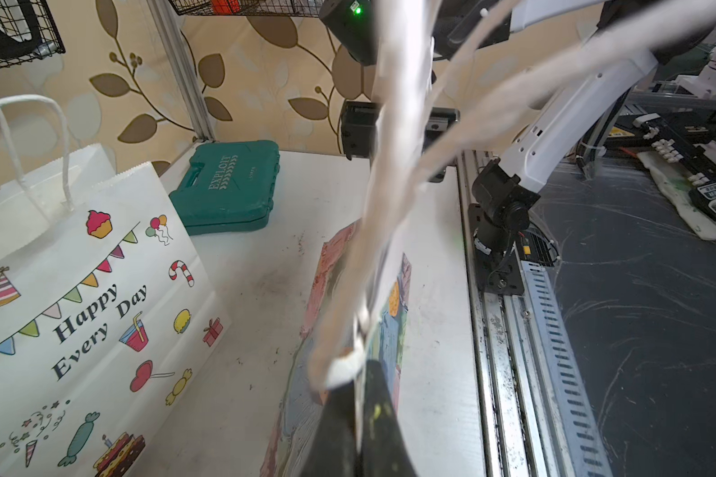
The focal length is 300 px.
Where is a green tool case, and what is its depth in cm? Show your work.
Pixel: (223, 196)
Endpoints: (175, 190), (274, 184)
Apparent size = √((274 − 175)² + (190 − 184)²) = 99 px
Actual size ≈ 18.9 cm
Distance = focal length × actual size / apparent size = 300 × 18.9 / 99 = 57.3 cm
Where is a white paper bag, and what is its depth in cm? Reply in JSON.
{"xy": [76, 338], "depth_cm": 25.5}
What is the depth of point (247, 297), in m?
0.482
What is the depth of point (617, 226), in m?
0.583
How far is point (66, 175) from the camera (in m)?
0.243
